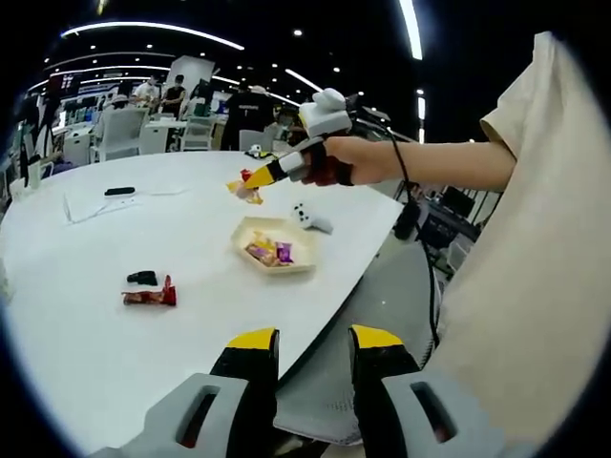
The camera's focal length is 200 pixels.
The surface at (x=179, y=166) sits 76cm from the camera.
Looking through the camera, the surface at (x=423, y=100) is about 295cm away.
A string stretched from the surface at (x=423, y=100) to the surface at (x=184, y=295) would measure 459cm.
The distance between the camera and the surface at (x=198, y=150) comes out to 255cm.
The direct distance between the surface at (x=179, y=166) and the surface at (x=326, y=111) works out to 82cm.
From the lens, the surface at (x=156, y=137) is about 188cm away.
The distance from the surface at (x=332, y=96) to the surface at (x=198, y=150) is 309cm.
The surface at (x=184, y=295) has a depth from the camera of 28cm.
